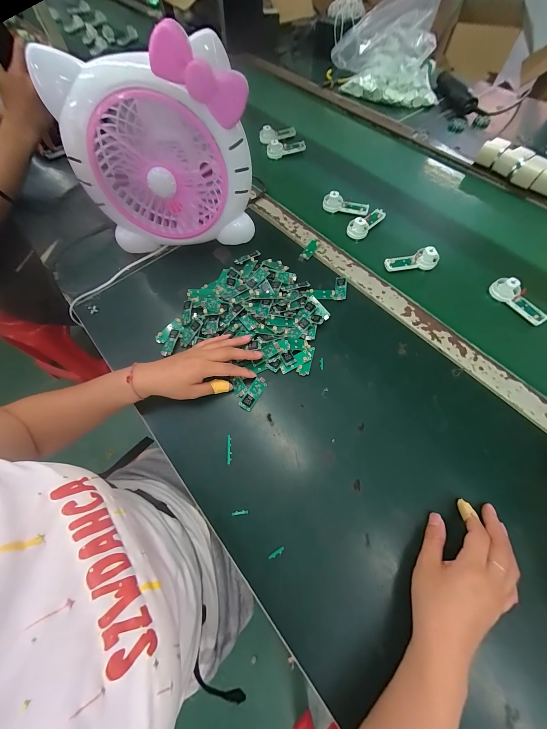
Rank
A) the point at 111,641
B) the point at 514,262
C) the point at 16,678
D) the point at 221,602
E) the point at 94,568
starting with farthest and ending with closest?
the point at 514,262 → the point at 221,602 → the point at 94,568 → the point at 111,641 → the point at 16,678

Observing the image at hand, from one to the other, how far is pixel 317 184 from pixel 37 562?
849 millimetres

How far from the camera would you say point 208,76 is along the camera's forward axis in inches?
12.11

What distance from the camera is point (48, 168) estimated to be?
64.6 cm

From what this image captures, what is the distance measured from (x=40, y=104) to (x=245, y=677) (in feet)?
5.009

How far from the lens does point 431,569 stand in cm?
26.8

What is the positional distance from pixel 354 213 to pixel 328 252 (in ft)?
0.412

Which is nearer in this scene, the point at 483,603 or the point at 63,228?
the point at 483,603

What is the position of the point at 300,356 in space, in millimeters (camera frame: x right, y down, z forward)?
(41, -11, 397)

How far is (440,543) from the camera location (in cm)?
28.1

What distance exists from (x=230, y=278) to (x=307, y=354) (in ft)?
0.644

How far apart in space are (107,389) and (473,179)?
0.843 meters

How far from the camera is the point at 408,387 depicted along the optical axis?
0.375 m

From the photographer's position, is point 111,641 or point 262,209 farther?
point 262,209

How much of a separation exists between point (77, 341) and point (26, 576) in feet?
3.268

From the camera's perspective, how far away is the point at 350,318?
0.427 m

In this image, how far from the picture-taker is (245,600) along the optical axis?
1.327ft

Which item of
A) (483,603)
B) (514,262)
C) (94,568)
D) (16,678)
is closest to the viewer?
(16,678)

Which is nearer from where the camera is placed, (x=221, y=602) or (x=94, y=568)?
(x=94, y=568)

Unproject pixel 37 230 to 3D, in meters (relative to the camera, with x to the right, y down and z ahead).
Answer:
(-0.475, -0.269, 0.527)

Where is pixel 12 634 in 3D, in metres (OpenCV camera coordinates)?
(-0.140, 0.145, 0.141)

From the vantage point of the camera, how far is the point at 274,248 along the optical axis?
1.646 ft

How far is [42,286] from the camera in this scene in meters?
0.690
